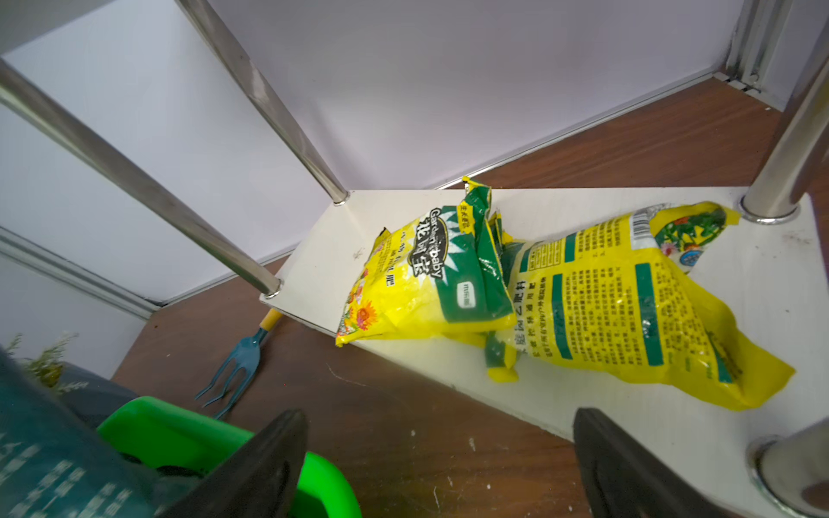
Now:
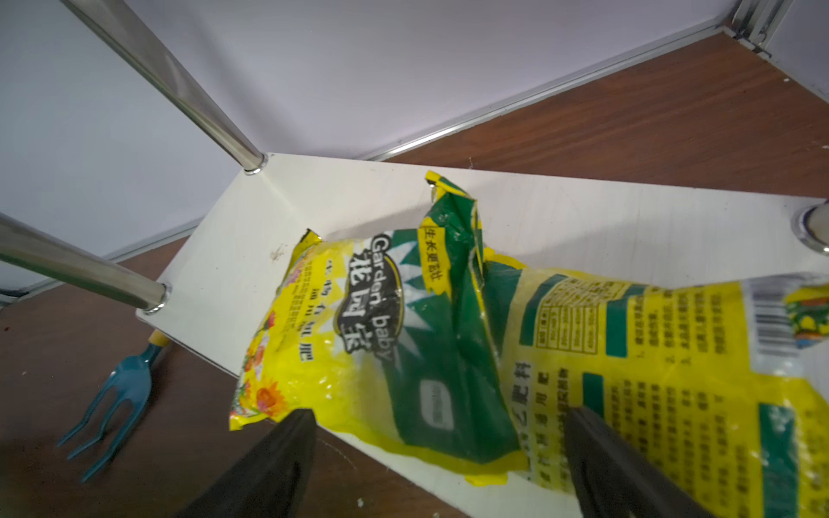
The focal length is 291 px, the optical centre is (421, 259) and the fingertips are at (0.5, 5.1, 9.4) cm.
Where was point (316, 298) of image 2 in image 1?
[395, 254]
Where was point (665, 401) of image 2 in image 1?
[592, 277]
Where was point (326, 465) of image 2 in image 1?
[386, 406]
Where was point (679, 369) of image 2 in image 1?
[599, 259]
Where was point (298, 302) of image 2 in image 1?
[383, 259]
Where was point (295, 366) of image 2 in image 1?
[383, 290]
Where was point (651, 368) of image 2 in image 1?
[586, 262]
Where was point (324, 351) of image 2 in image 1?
[401, 277]
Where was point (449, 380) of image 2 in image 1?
[473, 278]
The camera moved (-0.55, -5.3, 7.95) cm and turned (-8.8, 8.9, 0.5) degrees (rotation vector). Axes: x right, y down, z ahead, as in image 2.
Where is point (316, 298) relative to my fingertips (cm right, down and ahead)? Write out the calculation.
In image 1: (395, 254)
Lens distortion: small
With the camera's turn undone = (395, 254) rotated by (8.8, -8.9, -0.5) degrees = (347, 208)
Disparity in y = 208 - 298 = -90 px
Pixels from centre = 208 - 259 = -51 px
Depth = (focal length * move down - pixels from centre * move ahead) / disparity = (291 * (-5.3) - (-51) * 7.95) / (-90) = (-1542.3 - (-405.45)) / (-90) = -1136.85 / (-90) = 12.6 cm
Right of the camera = (x - centre x) * depth / focal length = (316 - 421) * 12.6 / 291 = -4.5 cm
Down from the camera = (y - centre y) * depth / focal length = (298 - 259) * 12.6 / 291 = 1.7 cm
Offset = (right, down, depth) - fingertips = (-4.5, 1.7, 12.6) - (0.5, 5.1, 9.4) = (-5.0, -3.4, 3.2) cm
Is that point where the fingertips would close? no
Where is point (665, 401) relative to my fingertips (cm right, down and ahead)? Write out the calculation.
In image 1: (592, 277)
Lens distortion: small
With the camera's turn undone = (592, 277) rotated by (8.8, -8.9, -0.5) degrees = (536, 231)
Disparity in y = 231 - 401 = -170 px
Pixels from centre = 231 - 259 = -28 px
Depth = (focal length * move down - pixels from centre * move ahead) / disparity = (291 * (-5.3) - (-28) * 7.95) / (-170) = (-1542.3 - (-222.6)) / (-170) = -1319.7 / (-170) = 7.8 cm
Right of the camera: about 6.5 cm
Down from the camera: about 3.5 cm
Offset = (right, down, depth) - fingertips = (6.5, 3.5, 7.8) - (0.5, 5.1, 9.4) = (6.0, -1.6, -1.6) cm
Is that point where the fingertips would close? no
